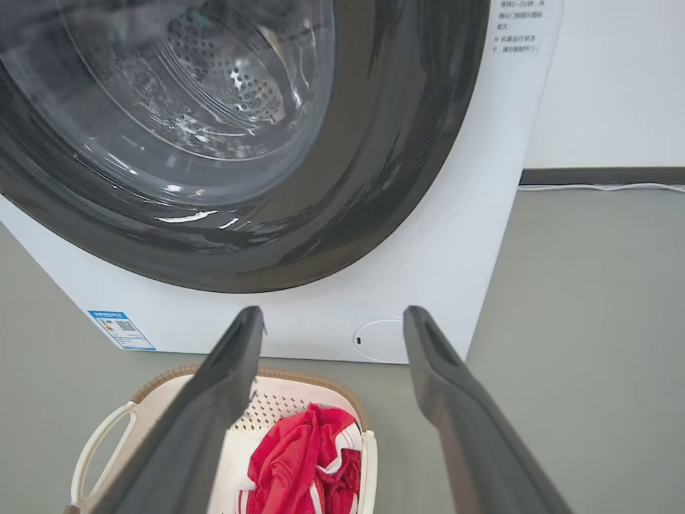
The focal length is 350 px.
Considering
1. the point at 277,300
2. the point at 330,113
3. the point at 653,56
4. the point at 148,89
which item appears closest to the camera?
the point at 330,113

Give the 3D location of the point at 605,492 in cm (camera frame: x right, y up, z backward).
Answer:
(30.5, -27.4, -40.6)

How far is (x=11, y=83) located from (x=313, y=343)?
43.9 cm

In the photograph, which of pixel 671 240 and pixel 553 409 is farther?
pixel 671 240

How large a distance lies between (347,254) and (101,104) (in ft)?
0.901

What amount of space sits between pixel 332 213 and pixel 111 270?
0.334 meters

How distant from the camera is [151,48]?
287mm

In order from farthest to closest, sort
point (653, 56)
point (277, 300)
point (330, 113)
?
point (653, 56) > point (277, 300) > point (330, 113)

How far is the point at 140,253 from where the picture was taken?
0.381 m

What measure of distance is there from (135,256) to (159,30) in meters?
0.232

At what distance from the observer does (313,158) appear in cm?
28.2

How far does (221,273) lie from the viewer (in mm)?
383

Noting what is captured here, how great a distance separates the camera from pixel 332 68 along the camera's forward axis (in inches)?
9.19

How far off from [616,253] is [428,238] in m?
0.534

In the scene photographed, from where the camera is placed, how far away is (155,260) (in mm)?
385

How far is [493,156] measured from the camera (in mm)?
286

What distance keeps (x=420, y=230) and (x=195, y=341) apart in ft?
1.348

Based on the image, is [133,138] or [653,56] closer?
[133,138]

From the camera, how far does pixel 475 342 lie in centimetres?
56.5

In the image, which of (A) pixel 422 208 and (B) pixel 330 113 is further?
(A) pixel 422 208

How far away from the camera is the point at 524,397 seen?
49.6 cm

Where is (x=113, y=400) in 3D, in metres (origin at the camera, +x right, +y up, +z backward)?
(-0.388, -0.244, -0.571)

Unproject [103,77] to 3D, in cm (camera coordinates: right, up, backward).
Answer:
(-22.0, 16.5, -30.7)
